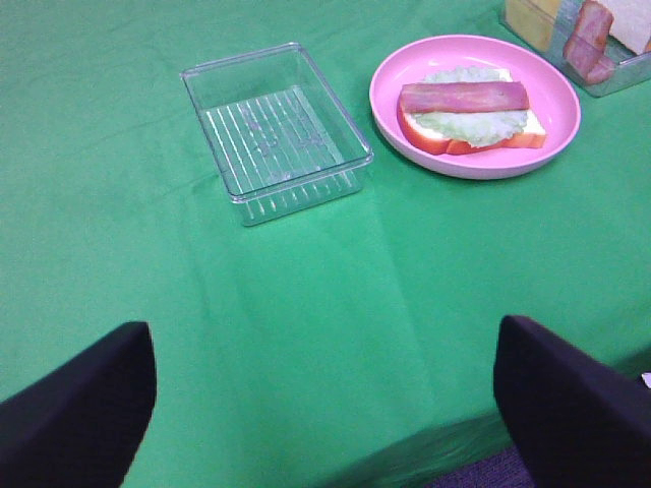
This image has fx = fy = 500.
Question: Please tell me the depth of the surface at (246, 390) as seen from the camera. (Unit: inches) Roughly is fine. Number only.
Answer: 14

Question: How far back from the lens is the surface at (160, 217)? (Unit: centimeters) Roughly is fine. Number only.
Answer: 46

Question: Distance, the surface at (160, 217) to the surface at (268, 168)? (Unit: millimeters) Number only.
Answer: 113

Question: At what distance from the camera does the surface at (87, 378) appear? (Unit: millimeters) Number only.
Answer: 90

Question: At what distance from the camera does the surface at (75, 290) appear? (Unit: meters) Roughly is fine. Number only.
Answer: 0.42

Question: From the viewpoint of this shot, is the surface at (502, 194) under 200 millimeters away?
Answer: No.

